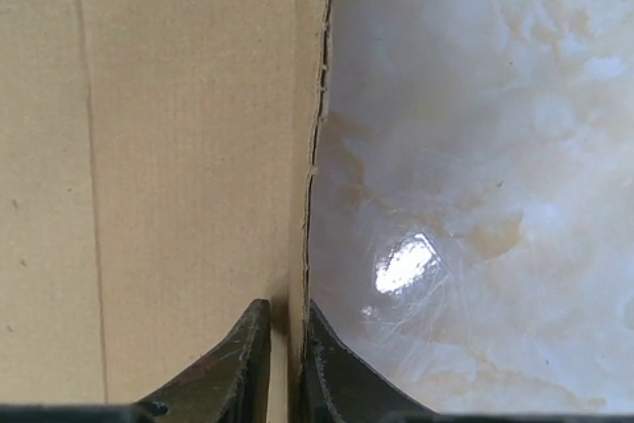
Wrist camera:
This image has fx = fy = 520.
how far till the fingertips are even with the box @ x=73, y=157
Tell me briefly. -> Still 2.4 in.
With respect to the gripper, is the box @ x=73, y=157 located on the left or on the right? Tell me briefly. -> Looks like left.
